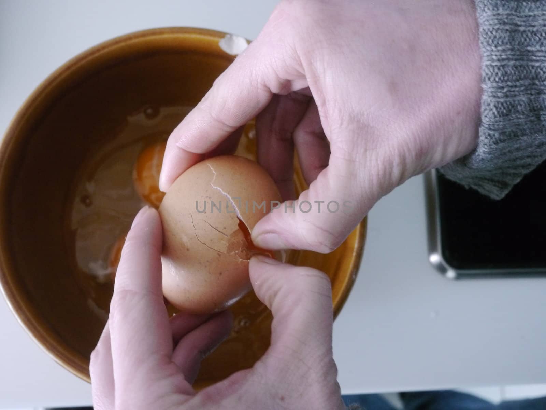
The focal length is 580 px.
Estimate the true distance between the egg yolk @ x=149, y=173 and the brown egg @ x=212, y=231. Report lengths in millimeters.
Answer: 68
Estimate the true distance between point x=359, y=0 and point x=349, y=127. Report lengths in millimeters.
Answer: 40
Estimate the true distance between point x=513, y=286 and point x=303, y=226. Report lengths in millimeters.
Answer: 120
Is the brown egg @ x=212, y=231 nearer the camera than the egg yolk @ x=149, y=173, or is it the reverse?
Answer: brown egg
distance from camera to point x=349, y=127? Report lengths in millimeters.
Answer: 181
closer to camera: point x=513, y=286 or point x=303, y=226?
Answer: point x=303, y=226
